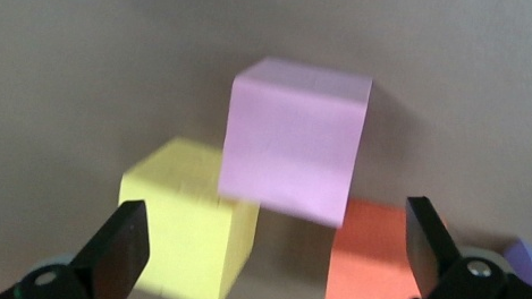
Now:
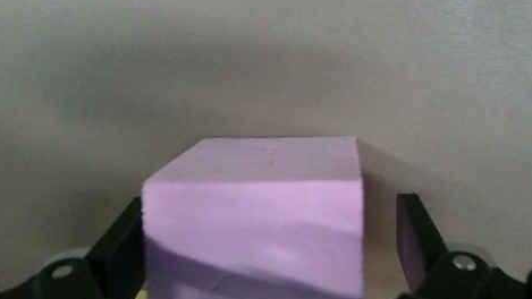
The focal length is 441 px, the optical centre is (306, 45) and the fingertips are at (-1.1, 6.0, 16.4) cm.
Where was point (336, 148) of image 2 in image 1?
[356, 85]
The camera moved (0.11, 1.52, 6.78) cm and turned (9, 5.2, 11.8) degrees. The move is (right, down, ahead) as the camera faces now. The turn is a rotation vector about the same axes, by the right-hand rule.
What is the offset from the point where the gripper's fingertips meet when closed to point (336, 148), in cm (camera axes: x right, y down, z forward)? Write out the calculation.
In image 1: (356, 85)
Lens distortion: small
Without the rotation = (356, 85) rotated by (-9, -5.2, -11.8) degrees = (331, 148)
Shift in x = 331 − 336 = -5 px, too small to triangulate
Depth ≈ 16.3 cm
Right of the camera = (x − centre x) × depth ÷ focal length = (336 − 306) × 16.3 ÷ 441 = 1.1 cm
Down from the camera = (y − centre y) × depth ÷ focal length = (148 − 45) × 16.3 ÷ 441 = 3.8 cm
From the fingertips = (right, down, depth) − fingertips = (1.1, 3.8, 16.3) − (-1.1, 6.0, 16.4) = (2.2, -2.2, -0.1) cm
Would the fingertips close on that exact spot? no
